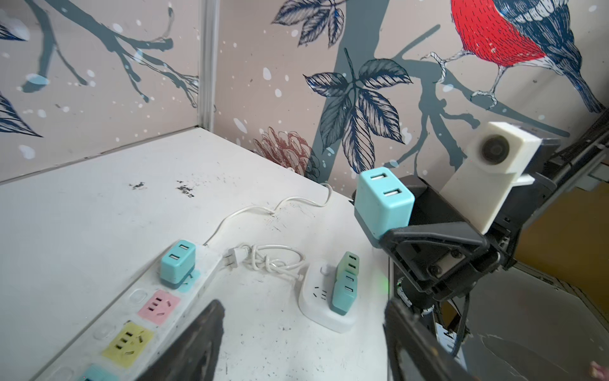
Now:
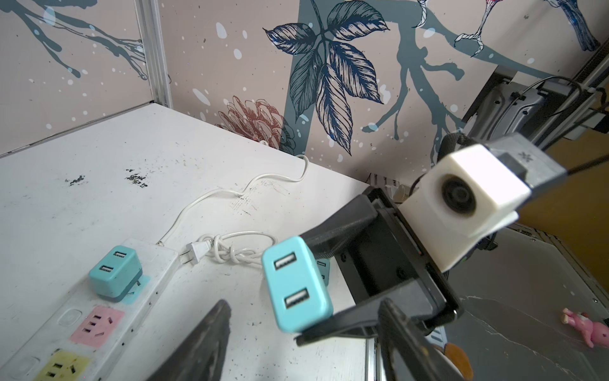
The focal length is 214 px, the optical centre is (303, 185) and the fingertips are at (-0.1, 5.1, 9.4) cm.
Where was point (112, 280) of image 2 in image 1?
[178, 267]
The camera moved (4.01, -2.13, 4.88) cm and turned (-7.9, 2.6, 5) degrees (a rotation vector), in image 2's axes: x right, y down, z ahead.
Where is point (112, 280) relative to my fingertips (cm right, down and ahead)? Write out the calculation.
In image 1: (178, 267)
Lens distortion: small
Without the rotation = (178, 267) rotated by (7.9, -2.6, -5) degrees = (177, 247)
Shift in x = 177 − 112 = 65 px
Pixels from centre = 177 − 303 = -126 px
Depth = (focal length × move right − pixels from centre × move ahead) / shift = (214 × 4.01 − (-126) × 4.88) / 65 = (858.14 − (-614.88)) / 65 = 1473.02 / 65 = 22.7 cm
Right of the camera ≈ -20.3 cm
Down from the camera ≈ 9.4 cm
Offset = (right, down, depth) − fingertips = (-20.3, 9.4, 22.7) − (-0.1, 5.1, 9.4) = (-20.2, 4.3, 13.3) cm
If I closed now, would that point be between the fingertips? no
